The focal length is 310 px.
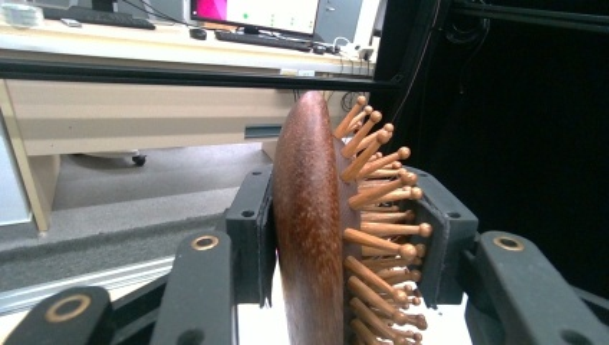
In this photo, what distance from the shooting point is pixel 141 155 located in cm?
171.2

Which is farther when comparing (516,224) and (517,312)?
(516,224)

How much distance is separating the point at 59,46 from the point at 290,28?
3.270ft

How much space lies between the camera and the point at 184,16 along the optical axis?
55.72 inches

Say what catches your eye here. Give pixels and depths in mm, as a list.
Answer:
- brush [309,232]: 73 mm

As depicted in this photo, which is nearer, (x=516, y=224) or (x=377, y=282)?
(x=377, y=282)

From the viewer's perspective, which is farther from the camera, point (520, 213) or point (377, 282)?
point (520, 213)

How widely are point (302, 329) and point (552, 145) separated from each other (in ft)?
4.10

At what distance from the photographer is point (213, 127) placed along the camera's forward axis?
1.34 meters

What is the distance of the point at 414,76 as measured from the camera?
1222 mm

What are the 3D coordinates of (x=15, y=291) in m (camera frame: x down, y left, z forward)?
(0.367, 0.900, 0.962)

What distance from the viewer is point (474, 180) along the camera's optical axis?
1.27m

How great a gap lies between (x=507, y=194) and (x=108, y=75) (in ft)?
4.45

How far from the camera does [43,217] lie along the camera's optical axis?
1172 millimetres

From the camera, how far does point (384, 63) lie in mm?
1233

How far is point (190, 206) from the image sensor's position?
1.49m

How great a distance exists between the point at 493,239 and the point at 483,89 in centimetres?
134.6

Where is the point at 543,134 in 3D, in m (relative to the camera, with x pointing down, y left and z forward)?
(-0.128, -0.798, 1.035)
